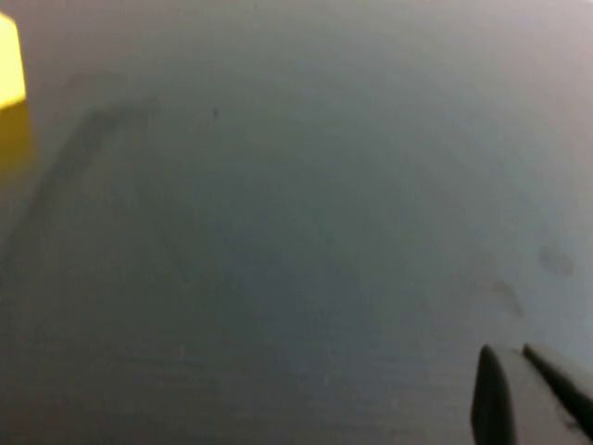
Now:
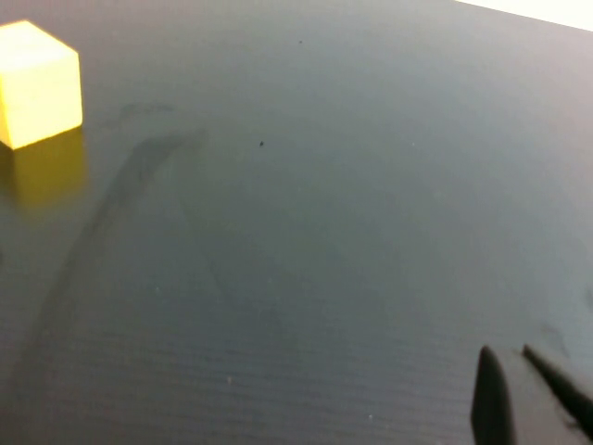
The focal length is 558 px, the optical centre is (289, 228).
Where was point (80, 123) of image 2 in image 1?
[22, 96]
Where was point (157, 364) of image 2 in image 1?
[108, 345]
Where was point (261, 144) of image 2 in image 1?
[216, 113]
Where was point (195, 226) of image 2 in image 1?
[148, 201]
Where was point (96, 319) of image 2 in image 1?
[44, 301]
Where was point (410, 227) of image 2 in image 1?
[370, 195]
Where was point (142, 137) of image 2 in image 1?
[90, 109]
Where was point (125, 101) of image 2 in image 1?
[72, 71]
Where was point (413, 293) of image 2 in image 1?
[372, 262]
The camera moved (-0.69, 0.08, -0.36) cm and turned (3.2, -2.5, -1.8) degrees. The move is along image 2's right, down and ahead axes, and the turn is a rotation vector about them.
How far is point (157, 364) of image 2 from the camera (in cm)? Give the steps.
Match in image 1: (108, 345)
Lens distortion: small
With the camera's turn undone = (108, 345) rotated by (-3.2, 2.5, 1.8) degrees = (128, 371)
Shift in x = 128 - 157 = -29 px
Pixels from centre = 128 - 289 = -161 px
Depth = (focal length · move right - pixels from centre · move ahead) / shift = (558 · (-0.69) - (-161) · (-0.36)) / (-29) = (-385.02 - 57.96) / (-29) = -442.98 / (-29) = 15.3 cm
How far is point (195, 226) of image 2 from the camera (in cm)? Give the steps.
Match in image 1: (148, 201)
Lens distortion: small
With the camera's turn undone = (148, 201) rotated by (-3.2, 2.5, 1.8) degrees = (174, 228)
Shift in x = 174 - 195 = -21 px
Pixels from centre = 174 - 289 = -115 px
Depth = (focal length · move right - pixels from centre · move ahead) / shift = (558 · (-0.69) - (-115) · (-0.36)) / (-21) = (-385.02 - 41.4) / (-21) = -426.42 / (-21) = 20.3 cm
